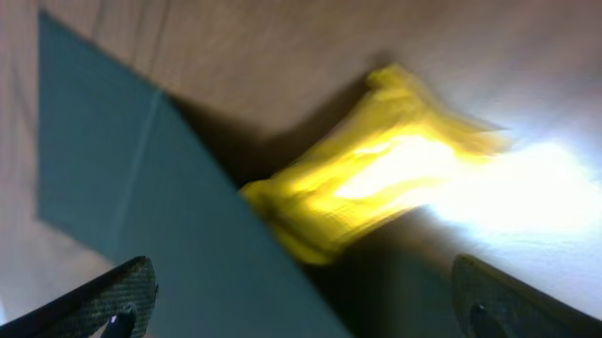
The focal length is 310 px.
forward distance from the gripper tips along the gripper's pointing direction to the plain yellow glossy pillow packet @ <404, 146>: 2.6 inches
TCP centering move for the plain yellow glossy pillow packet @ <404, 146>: right: 2.0 inches / up: 0.8 inches
